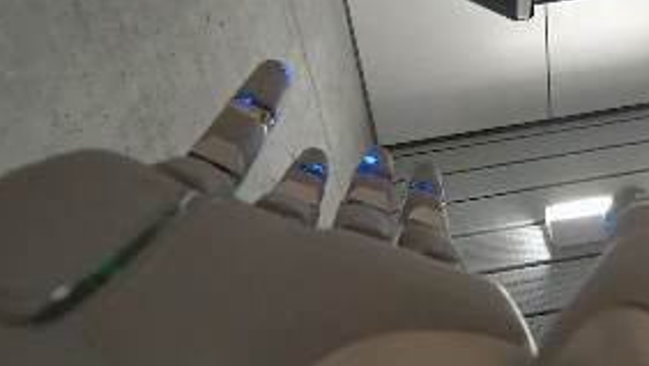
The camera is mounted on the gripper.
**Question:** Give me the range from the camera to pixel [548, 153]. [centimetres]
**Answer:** 210.1 centimetres.

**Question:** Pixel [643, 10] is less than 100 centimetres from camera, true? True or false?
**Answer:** False.

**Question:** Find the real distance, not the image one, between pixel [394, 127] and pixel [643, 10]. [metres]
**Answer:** 1.246 metres.

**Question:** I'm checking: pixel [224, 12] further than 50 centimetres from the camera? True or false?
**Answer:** True.

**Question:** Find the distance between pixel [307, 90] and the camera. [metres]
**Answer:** 1.501 metres.

